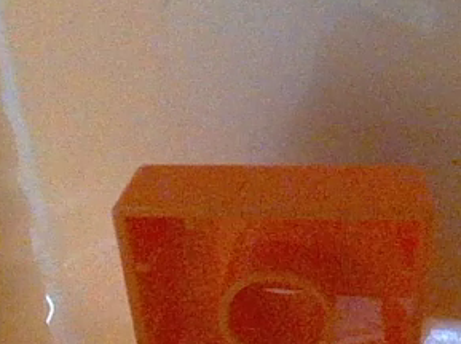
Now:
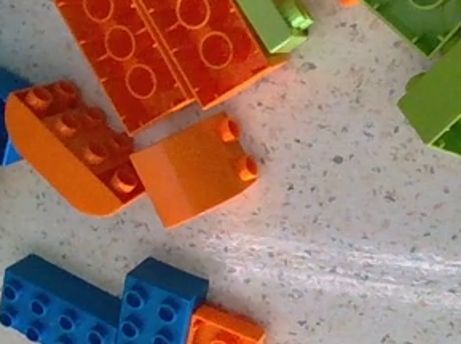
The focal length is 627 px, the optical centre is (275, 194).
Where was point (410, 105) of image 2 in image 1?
out of view
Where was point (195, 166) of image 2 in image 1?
out of view
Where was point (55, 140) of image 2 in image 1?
out of view
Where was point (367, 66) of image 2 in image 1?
out of view
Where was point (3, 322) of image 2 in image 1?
out of view
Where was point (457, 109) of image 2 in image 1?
out of view
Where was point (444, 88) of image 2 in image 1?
out of view
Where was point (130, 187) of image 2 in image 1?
out of view
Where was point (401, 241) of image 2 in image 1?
out of view
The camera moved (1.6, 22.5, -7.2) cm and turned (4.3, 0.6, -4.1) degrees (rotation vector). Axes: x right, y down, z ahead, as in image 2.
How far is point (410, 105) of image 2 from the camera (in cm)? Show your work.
Match in image 1: out of view, so can't triangulate
Depth by eye ≈ 19.4 cm
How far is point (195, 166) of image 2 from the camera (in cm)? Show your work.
Match in image 1: out of view, so can't triangulate
Depth by eye ≈ 23.3 cm
